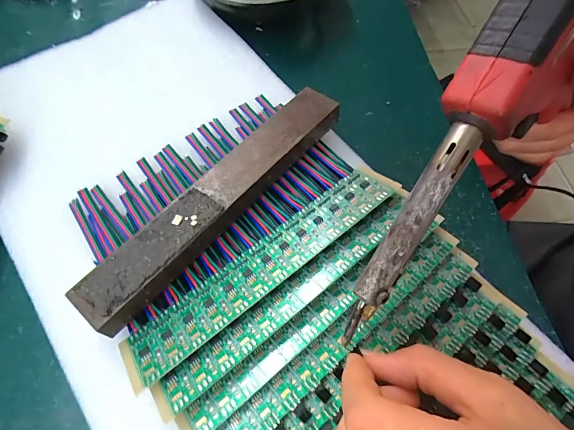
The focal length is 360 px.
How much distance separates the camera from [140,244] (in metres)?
0.184

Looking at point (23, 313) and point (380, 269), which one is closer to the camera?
point (380, 269)

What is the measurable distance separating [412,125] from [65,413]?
28.3 cm

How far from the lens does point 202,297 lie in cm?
18.2

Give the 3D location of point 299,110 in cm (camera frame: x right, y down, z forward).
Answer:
(0.8, -6.8, 23.1)

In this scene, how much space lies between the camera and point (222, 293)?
181 mm

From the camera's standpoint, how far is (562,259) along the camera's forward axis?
0.358m

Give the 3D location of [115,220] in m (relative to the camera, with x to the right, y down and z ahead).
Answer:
(-0.102, 0.003, 0.212)

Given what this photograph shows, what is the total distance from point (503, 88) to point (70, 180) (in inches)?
9.51

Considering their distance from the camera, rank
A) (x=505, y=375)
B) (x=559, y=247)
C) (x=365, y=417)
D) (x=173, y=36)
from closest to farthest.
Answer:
(x=365, y=417) < (x=505, y=375) < (x=173, y=36) < (x=559, y=247)

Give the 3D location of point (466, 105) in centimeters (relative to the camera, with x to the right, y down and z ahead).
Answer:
(7.1, -4.4, 14.1)

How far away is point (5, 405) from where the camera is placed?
0.182m

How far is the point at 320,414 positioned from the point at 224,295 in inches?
2.78

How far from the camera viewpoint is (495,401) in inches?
5.08

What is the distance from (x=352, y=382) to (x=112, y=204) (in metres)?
0.169

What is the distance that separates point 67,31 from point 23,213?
0.190m

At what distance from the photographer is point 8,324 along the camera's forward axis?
200 mm

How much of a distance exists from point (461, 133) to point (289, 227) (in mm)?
98

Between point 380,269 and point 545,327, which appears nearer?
point 380,269

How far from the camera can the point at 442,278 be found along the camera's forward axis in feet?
0.627

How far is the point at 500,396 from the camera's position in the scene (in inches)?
5.19

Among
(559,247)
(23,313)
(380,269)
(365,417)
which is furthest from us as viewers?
(559,247)

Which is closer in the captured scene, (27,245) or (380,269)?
(380,269)
